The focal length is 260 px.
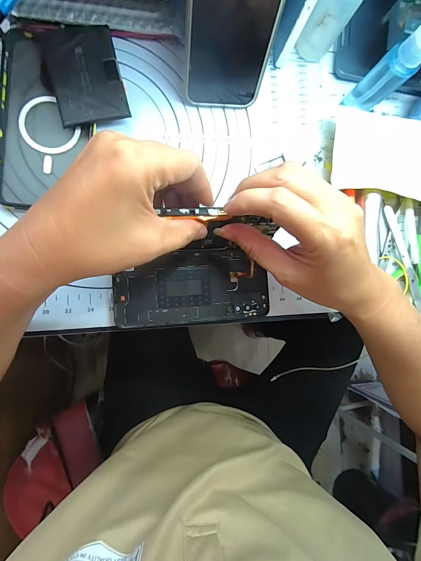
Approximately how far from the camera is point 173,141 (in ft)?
0.90

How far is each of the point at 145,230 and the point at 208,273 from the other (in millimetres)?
122

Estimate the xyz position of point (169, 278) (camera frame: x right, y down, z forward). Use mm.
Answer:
(-42, -2, 269)

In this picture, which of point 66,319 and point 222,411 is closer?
point 66,319

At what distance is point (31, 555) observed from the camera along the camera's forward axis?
0.616 ft

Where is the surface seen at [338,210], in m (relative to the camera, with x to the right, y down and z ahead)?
(0.083, -0.046, 0.172)

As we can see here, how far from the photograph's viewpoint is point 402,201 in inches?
12.00

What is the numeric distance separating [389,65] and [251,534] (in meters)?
0.42

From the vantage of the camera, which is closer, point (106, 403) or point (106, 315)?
point (106, 315)

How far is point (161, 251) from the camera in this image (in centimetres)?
17.5

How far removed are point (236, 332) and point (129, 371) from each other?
0.59 meters

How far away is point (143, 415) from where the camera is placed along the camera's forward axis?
0.48 metres

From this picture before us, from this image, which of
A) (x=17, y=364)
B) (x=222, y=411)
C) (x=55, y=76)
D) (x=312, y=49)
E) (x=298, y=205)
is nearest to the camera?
(x=298, y=205)

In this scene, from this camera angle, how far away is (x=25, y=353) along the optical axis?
662 mm

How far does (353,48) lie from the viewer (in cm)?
29.8

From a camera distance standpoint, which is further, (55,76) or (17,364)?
(17,364)

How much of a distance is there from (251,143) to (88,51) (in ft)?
0.57

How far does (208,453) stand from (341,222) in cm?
30.4

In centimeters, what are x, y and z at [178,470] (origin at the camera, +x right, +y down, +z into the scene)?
(-3.6, 21.4, 29.6)

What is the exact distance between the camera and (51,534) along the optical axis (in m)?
0.20

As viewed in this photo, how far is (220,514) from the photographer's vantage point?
228mm

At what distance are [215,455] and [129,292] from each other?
225 millimetres

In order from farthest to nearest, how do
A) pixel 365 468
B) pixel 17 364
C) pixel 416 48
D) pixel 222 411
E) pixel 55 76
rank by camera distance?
pixel 365 468 > pixel 17 364 > pixel 222 411 > pixel 55 76 > pixel 416 48
